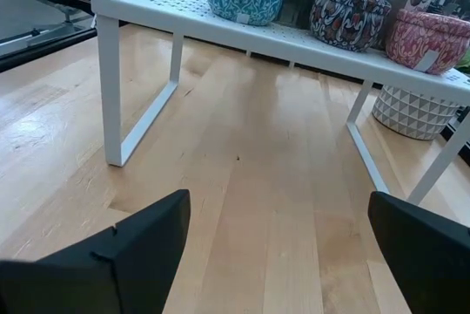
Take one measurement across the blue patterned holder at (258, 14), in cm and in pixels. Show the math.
Actual span ≈ 5.0 cm
Opposite edges: (213, 13), (278, 13)
Apparent span = 278 − 213 = 65 px
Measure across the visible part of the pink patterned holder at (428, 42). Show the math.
Actual span ≈ 5.6 cm
Opposite edges: (391, 31), (464, 52)
Apparent span = √((464 − 391)² + (52 − 31)²) = 76 px
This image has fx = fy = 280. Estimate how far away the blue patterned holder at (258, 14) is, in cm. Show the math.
Distance from the camera = focal length × actual span / apparent span = 280 × 5.0 / 65 = 21.5 cm
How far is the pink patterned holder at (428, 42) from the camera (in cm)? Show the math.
Distance from the camera = focal length × actual span / apparent span = 280 × 5.6 / 76 = 20.6 cm
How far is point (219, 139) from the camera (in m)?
0.36
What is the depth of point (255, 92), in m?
0.51
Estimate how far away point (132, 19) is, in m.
0.20
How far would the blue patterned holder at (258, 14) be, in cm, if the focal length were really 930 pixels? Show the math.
Distance from the camera = focal length × actual span / apparent span = 930 × 5.0 / 65 = 71.5 cm
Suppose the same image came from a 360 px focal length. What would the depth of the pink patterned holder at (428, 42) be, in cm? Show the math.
Distance from the camera = focal length × actual span / apparent span = 360 × 5.6 / 76 = 26.5 cm
